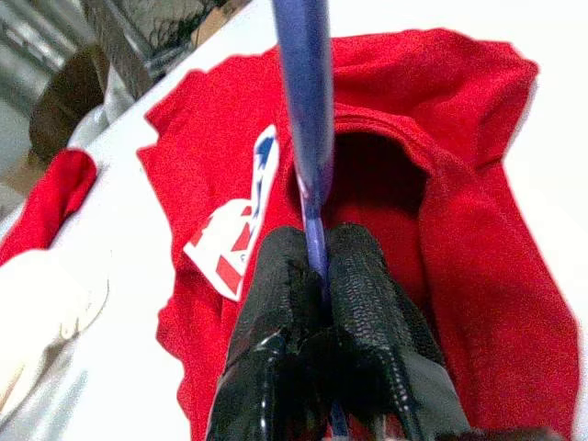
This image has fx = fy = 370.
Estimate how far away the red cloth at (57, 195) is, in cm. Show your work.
Physical size ≈ 16.2 cm
Edges: (17, 254), (86, 154)
Apparent size = √((86 - 17)² + (254 - 154)²) = 121 px
Depth = focal length · physical size / apparent size = 370 · 16.2 / 121 = 49.5 cm
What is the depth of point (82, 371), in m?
0.289
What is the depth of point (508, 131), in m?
0.178
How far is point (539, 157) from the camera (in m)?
0.168
